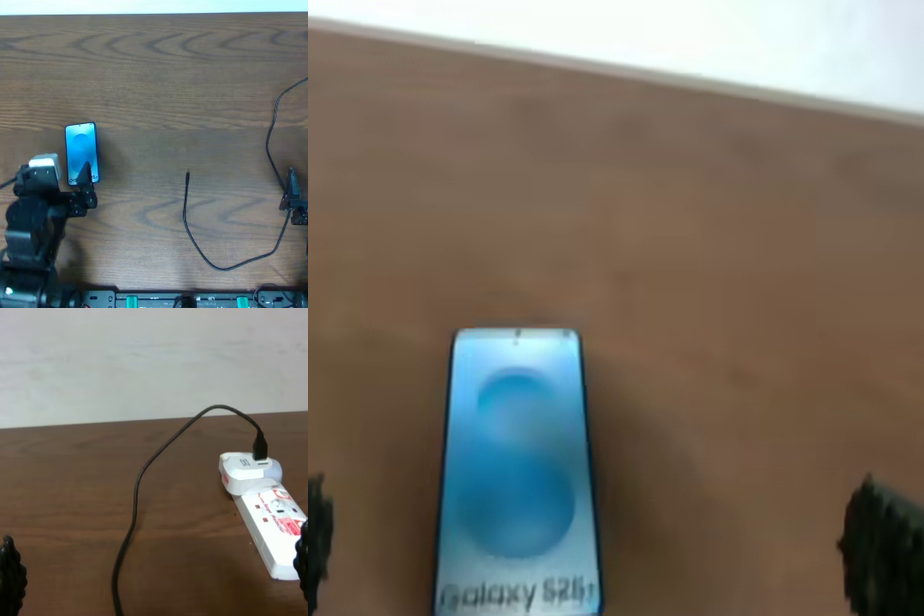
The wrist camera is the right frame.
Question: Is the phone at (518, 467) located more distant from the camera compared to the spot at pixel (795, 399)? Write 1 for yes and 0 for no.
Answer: 0

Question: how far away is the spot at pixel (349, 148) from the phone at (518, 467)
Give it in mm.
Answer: 287 millimetres

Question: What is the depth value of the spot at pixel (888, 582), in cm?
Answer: 8 centimetres

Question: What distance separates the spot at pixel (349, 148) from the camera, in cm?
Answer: 43 centimetres

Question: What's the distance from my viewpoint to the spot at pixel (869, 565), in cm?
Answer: 9 centimetres

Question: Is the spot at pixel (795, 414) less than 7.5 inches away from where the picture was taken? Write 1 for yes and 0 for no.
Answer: 0

